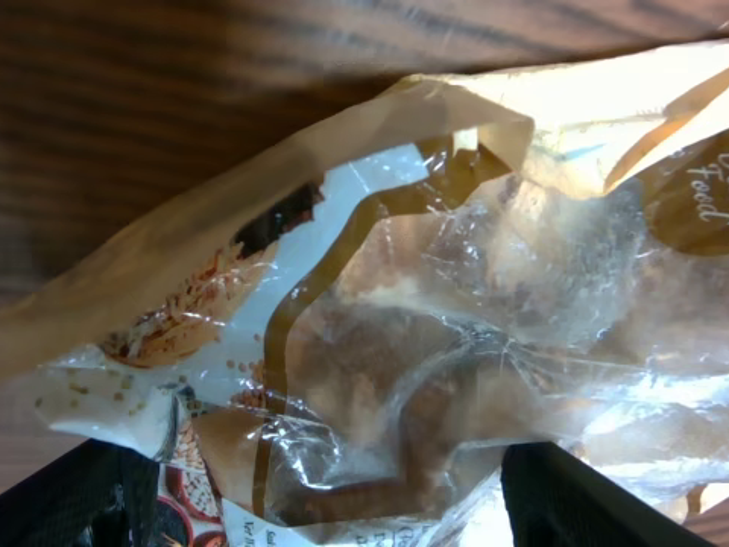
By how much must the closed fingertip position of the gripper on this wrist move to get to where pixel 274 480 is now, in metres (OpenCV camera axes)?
(-0.007, 0.002, -0.012)

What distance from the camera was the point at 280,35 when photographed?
74 mm

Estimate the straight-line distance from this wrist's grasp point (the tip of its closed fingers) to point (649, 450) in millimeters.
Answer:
67

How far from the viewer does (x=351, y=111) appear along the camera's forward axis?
0.079 m

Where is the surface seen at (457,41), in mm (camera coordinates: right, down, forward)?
(15, -38, 81)

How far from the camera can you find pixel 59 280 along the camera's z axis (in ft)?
0.274

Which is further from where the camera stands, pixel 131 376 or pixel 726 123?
pixel 726 123

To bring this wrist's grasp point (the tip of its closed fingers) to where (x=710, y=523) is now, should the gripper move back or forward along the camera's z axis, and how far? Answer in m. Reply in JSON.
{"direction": "forward", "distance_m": 0.103}

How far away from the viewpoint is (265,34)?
73 mm

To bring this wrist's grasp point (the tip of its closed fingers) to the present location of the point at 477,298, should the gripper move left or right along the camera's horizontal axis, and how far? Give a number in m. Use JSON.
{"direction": "right", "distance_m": 0.028}

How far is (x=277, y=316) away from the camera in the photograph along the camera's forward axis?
0.251 ft

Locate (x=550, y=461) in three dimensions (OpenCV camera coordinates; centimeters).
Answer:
(2.9, 3.0, 8.1)

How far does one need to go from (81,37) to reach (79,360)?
0.155ft

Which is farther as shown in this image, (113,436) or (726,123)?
(726,123)

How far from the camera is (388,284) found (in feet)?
0.269

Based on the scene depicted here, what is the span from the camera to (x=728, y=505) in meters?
0.193

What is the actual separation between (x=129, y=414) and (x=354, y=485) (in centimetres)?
4.0

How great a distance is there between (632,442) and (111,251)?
0.347 feet

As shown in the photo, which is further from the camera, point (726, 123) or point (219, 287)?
point (726, 123)

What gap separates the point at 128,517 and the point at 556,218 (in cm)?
9.2

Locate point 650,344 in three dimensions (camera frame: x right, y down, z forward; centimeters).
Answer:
(5.3, 1.3, 9.5)

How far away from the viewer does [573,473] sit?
76 mm

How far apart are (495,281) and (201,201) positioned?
0.051m

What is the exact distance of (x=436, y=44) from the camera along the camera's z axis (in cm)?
8.0

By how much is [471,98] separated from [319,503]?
0.240 feet
